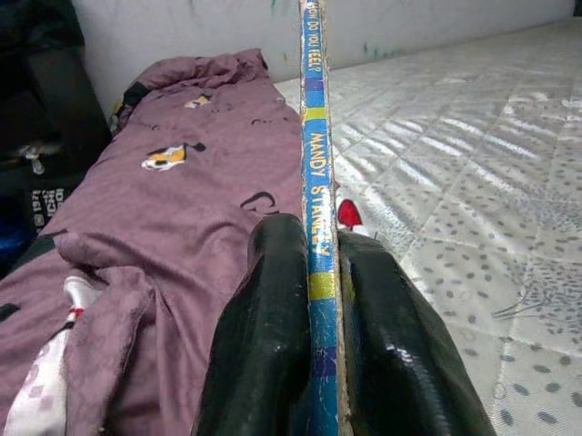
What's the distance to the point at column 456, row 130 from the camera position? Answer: Its depth is about 0.613m.
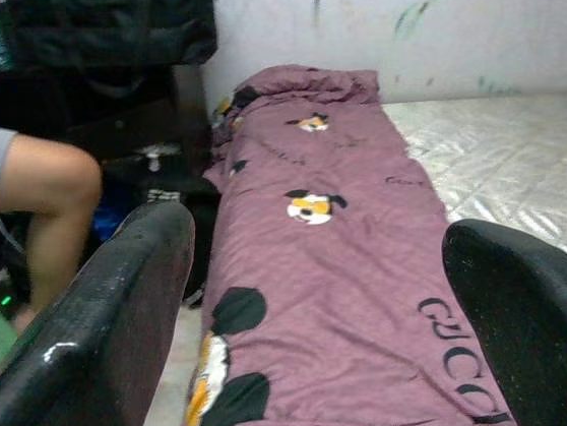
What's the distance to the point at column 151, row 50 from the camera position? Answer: Its depth is about 0.971m.
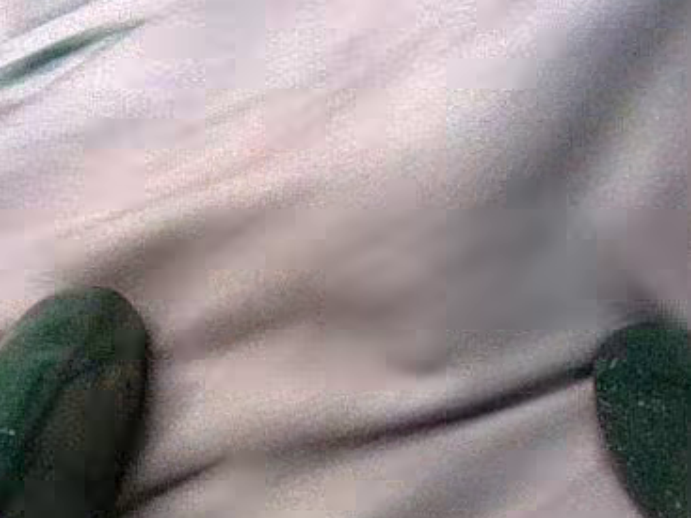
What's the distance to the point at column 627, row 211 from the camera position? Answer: Its depth is about 0.101m.
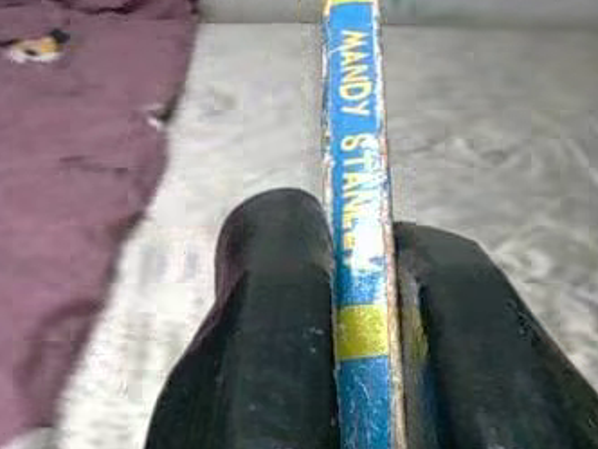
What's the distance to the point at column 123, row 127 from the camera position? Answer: Its depth is about 0.935m.
